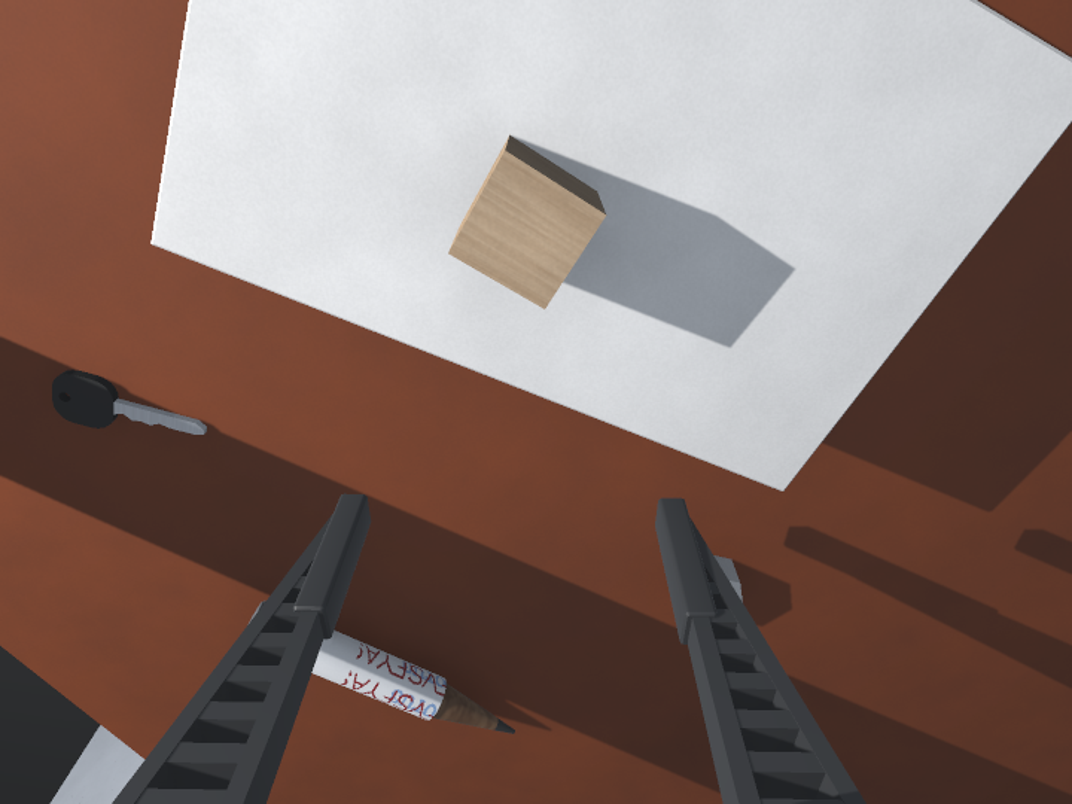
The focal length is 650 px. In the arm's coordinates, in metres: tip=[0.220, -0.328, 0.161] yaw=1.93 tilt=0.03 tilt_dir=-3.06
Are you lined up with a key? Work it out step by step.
Key: at (104, 404)
Spot straight below the gripper: (520, 372)
Offset right in the picture: about -0.147 m
Offset up in the picture: about -0.012 m
Picture right, in the arm's axes = (cos(yaw), sin(yaw)) = (cos(1.93), sin(1.93)) = (-0.352, 0.936)
Picture up, in the arm's axes = (-sin(yaw), cos(yaw)) = (-0.936, -0.352)
Move = offset right * picture right + offset up * picture up = -0.147 * (-0.352, 0.936) + (-0.012) * (-0.936, -0.352) = (0.063, -0.133) m
Target = tip + move = (0.220, -0.328) + (0.063, -0.133) = (0.283, -0.461) m
Length of the move = sqrt(0.063^2 + (-0.133)^2) = 0.147 m
Lined up (within 0.02 m)? 0.147 >= 0.02, so no
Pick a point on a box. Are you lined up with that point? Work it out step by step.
Box: at (697, 158)
Spot straight below the gripper: (520, 372)
Offset right in the picture: about 0.041 m
Offset up in the picture: about 0.079 m
Picture right, in the arm's axes = (cos(yaw), sin(yaw)) = (cos(1.93), sin(1.93)) = (-0.352, 0.936)
Picture up, in the arm's axes = (-sin(yaw), cos(yaw)) = (-0.936, -0.352)
Move = offset right * picture right + offset up * picture up = 0.041 * (-0.352, 0.936) + 0.079 * (-0.936, -0.352) = (-0.088, 0.011) m
Target = tip + move = (0.220, -0.328) + (-0.088, 0.011) = (0.132, -0.317) m
Length of the move = sqrt((-0.088)^2 + 0.011^2) = 0.089 m
Lined up (within 0.02 m)? 0.089 >= 0.02, so no
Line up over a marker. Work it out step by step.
Marker: at (398, 682)
Spot straight below the gripper: (520, 372)
Offset right in the picture: about -0.053 m
Offset up in the picture: about -0.144 m
Picture right, in the arm's axes = (cos(yaw), sin(yaw)) = (cos(1.93), sin(1.93)) = (-0.352, 0.936)
Picture up, in the arm's axes = (-sin(yaw), cos(yaw)) = (-0.936, -0.352)
Move = offset right * picture right + offset up * picture up = -0.053 * (-0.352, 0.936) + (-0.144) * (-0.936, -0.352) = (0.153, 0.001) m
Target = tip + move = (0.220, -0.328) + (0.153, 0.001) = (0.373, -0.327) m
Length of the move = sqrt(0.153^2 + 0.001^2) = 0.153 m
Lined up already (within 0.02 m)? 0.153 >= 0.02, so no
